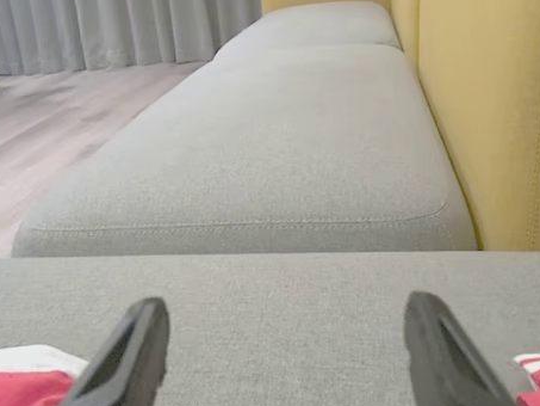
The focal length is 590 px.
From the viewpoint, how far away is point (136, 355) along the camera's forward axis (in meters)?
0.089

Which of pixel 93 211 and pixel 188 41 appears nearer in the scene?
pixel 93 211

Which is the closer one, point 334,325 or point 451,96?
point 334,325

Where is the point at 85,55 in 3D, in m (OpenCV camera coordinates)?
(-1.228, -0.971, 4.043)

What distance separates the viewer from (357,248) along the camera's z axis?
2.078 feet

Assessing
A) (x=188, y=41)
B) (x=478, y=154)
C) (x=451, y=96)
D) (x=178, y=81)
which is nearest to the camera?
(x=478, y=154)

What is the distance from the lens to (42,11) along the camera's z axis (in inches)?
156.42

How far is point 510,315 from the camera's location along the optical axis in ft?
1.210

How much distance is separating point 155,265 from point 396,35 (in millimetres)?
1642

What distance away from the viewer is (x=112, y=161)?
82.7 centimetres

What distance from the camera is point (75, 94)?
3237 mm

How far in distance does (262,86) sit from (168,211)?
0.515m

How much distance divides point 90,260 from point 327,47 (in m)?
1.132

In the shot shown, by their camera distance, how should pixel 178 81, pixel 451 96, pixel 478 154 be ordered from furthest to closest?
pixel 178 81, pixel 451 96, pixel 478 154

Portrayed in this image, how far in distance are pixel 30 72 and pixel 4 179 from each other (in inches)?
93.70

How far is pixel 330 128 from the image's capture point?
0.852 m

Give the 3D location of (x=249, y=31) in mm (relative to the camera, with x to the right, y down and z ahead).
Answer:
(-73, -618, 2219)

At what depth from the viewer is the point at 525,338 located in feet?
1.123

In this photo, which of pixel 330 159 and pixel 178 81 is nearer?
pixel 330 159

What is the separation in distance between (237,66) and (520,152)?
914mm

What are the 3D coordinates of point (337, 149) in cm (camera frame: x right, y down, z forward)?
(8.8, -6.7, 76.7)

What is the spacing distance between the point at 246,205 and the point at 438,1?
723 millimetres

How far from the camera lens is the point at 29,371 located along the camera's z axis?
11.61 inches
